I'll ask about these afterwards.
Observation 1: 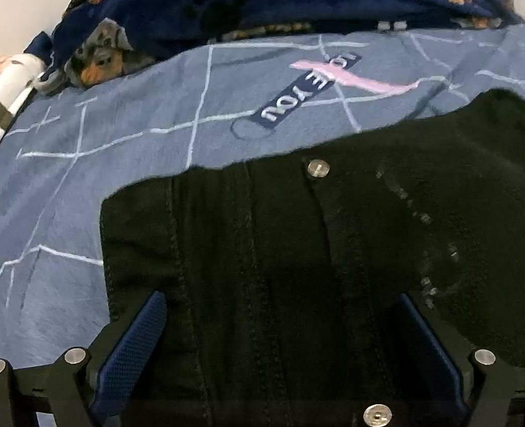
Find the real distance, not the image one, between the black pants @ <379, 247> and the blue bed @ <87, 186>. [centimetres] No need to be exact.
21 cm
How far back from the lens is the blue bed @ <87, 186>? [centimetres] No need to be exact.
21 cm
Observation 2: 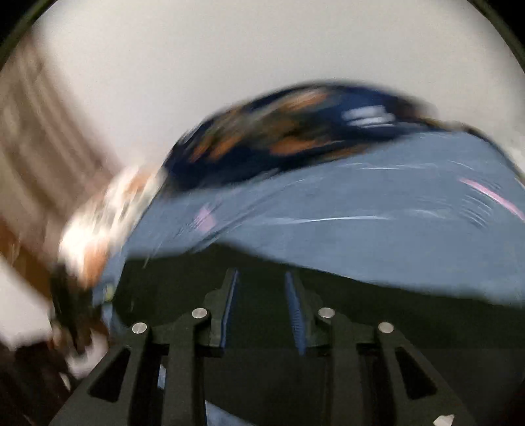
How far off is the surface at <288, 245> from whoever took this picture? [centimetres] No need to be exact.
30 cm
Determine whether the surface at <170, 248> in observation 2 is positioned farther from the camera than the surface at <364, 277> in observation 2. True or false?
true
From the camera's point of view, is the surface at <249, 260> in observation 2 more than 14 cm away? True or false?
true
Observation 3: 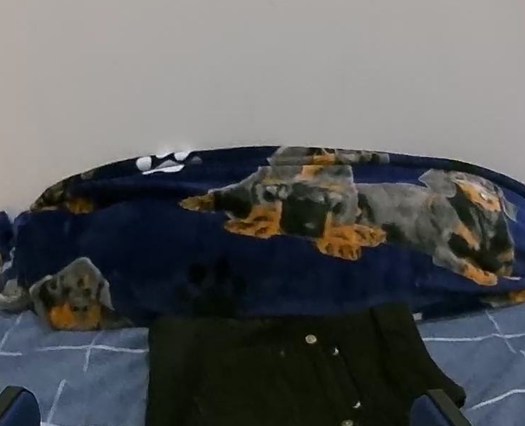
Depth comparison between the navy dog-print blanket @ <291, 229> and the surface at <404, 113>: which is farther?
the surface at <404, 113>
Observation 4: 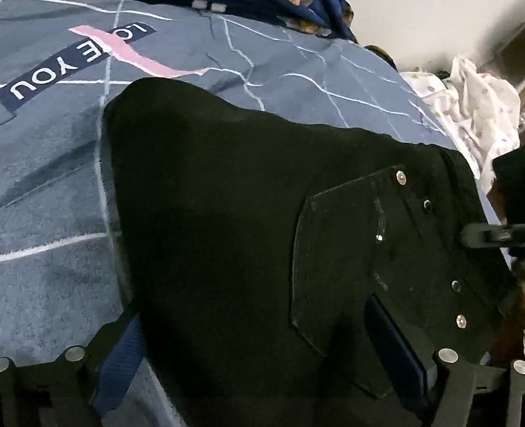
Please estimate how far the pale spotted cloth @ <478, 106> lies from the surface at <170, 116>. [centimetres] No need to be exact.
120 cm
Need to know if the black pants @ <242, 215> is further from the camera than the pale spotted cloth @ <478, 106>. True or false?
false
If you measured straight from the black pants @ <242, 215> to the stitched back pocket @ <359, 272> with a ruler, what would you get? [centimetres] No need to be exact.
6 cm
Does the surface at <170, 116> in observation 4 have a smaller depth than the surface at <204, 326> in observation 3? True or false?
true
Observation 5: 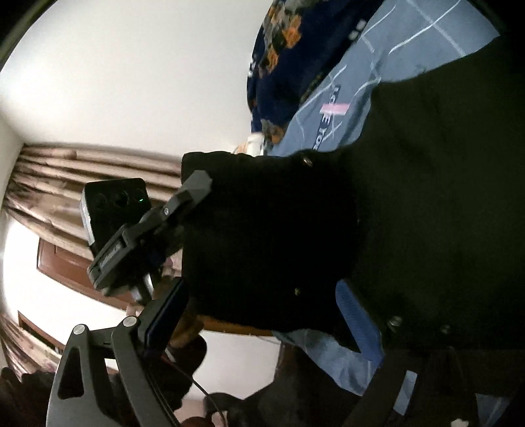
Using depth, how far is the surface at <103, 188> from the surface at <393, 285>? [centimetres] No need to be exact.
28 cm
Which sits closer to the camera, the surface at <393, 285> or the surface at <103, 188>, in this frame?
the surface at <393, 285>
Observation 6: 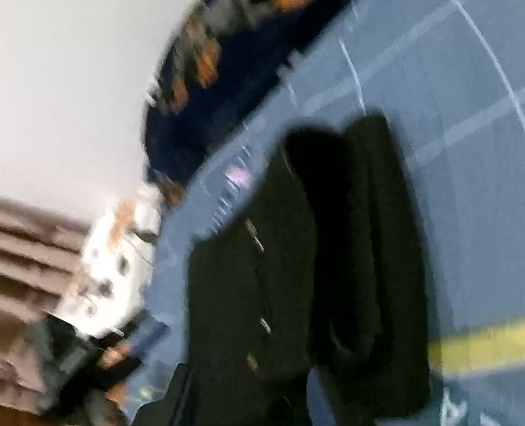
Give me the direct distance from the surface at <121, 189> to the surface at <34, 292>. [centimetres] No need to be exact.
48 cm
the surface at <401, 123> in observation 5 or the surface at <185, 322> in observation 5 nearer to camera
the surface at <401, 123> in observation 5
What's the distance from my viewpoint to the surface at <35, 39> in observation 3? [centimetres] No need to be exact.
53 cm
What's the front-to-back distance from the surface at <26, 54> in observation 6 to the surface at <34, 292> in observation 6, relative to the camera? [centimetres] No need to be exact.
39 cm
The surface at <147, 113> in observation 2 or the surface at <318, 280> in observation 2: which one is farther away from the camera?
the surface at <147, 113> in observation 2
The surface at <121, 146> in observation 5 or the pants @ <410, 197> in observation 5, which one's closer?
the pants @ <410, 197> in observation 5
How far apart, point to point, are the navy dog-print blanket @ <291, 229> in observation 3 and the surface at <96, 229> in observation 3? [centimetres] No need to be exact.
24 cm
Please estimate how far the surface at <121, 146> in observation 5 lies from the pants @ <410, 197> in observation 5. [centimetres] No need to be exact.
144 cm
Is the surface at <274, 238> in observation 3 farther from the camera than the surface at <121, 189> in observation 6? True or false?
false
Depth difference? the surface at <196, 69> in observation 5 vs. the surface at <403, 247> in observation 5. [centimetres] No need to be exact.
40 cm
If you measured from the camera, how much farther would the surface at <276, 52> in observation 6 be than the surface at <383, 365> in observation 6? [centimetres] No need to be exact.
28 cm
